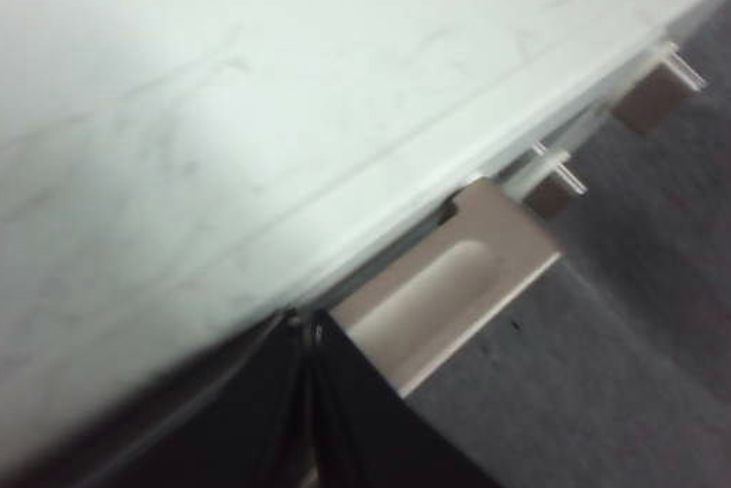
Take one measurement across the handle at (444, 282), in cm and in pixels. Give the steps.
Real span ≈ 2.3 cm
Opposite edges: (412, 247), (484, 326)
Span in the image = sqrt((484 - 412)^2 + (326 - 247)^2) = 107 px
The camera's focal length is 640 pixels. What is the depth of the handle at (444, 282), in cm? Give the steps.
Distance = focal length * real span / span in the image = 640 * 2.3 / 107 = 13.8 cm
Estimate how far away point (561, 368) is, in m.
0.342
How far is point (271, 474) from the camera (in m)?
0.078
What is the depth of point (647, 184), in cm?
42.0
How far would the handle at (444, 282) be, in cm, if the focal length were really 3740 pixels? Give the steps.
Distance = focal length * real span / span in the image = 3740 * 2.3 / 107 = 80.4 cm
